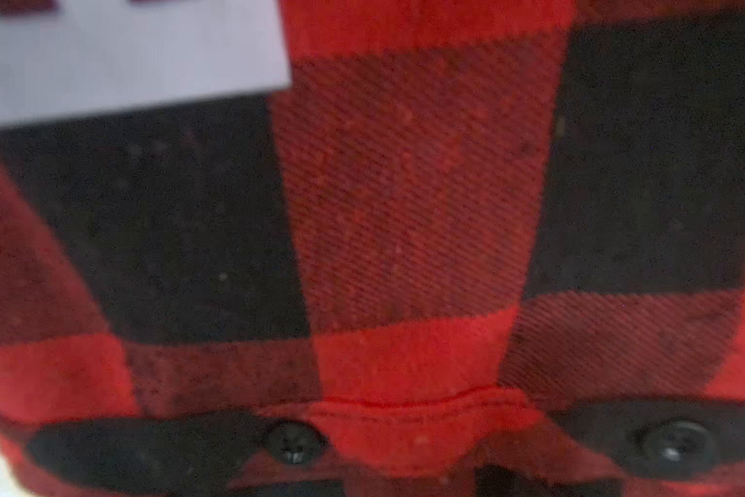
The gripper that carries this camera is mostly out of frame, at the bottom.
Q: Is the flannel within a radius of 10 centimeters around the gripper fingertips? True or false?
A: true
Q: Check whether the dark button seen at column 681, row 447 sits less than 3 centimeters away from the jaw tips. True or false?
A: false
